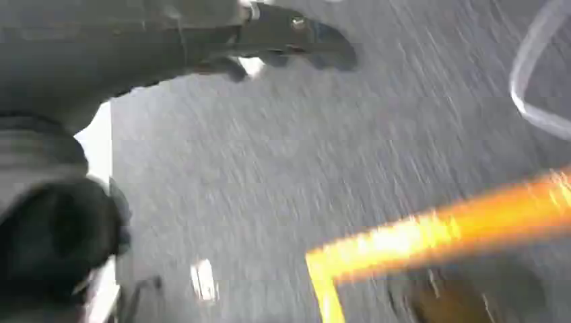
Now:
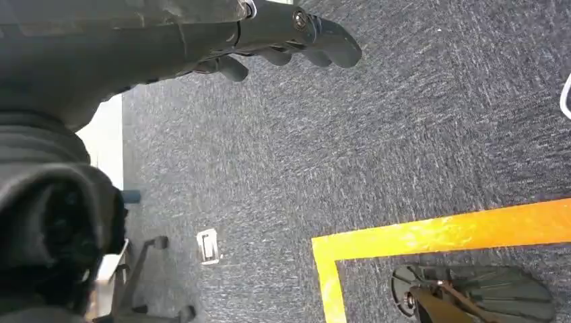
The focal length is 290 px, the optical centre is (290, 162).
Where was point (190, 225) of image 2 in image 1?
[184, 259]
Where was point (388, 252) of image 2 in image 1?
[381, 257]
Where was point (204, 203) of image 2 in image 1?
[196, 235]
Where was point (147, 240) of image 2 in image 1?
[140, 281]
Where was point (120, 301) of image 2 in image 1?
out of view
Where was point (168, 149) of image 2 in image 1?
[157, 186]
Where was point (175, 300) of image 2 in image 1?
out of view
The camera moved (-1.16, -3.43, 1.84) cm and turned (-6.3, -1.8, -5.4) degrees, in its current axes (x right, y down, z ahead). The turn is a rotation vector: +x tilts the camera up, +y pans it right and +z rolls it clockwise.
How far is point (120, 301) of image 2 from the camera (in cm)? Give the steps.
Same point in image 1: out of view, so can't triangulate
Depth by eye: about 121.6 cm
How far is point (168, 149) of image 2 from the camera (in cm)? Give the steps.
Same point in image 1: (157, 186)
Lens distortion: small
With the camera's turn undone = (157, 186) rotated by (6.3, 1.8, 5.4) degrees = (168, 142)
Shift in y = 142 - 149 = -7 px, too small to triangulate
Depth by eye: about 134.3 cm
